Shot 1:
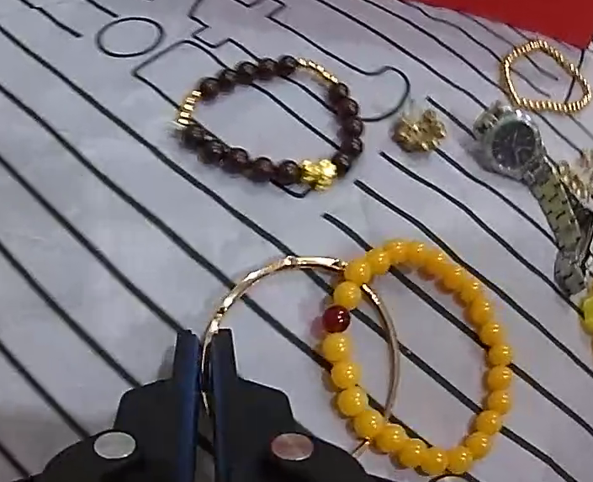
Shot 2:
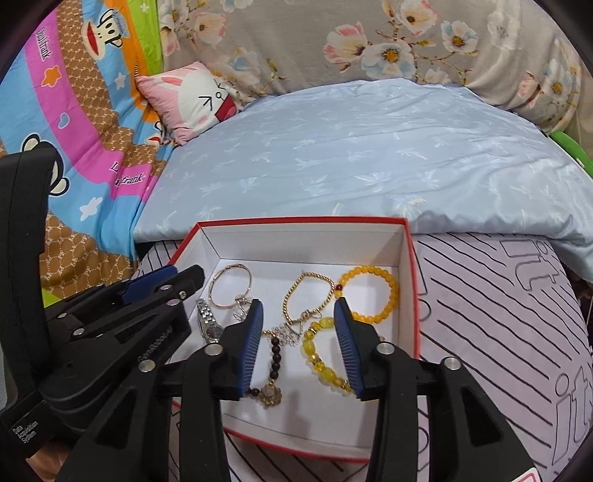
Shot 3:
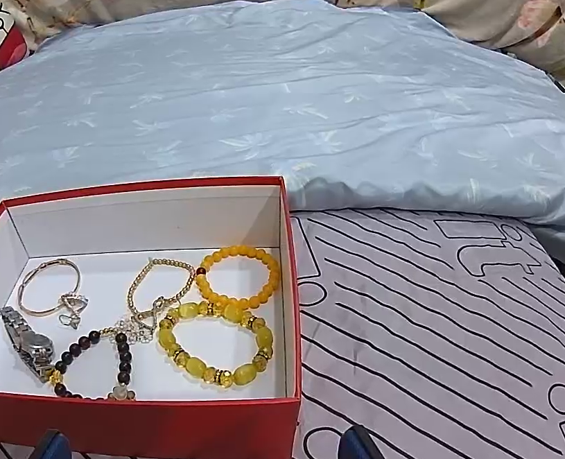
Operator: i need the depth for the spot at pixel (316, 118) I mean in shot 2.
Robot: 53.5 cm.
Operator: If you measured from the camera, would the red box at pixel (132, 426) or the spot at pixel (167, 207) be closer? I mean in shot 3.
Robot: The red box at pixel (132, 426).
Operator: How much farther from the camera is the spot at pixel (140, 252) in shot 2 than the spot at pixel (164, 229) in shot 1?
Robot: 22.1 cm.
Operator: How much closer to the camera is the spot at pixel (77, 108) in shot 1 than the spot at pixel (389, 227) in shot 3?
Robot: 21.5 cm.
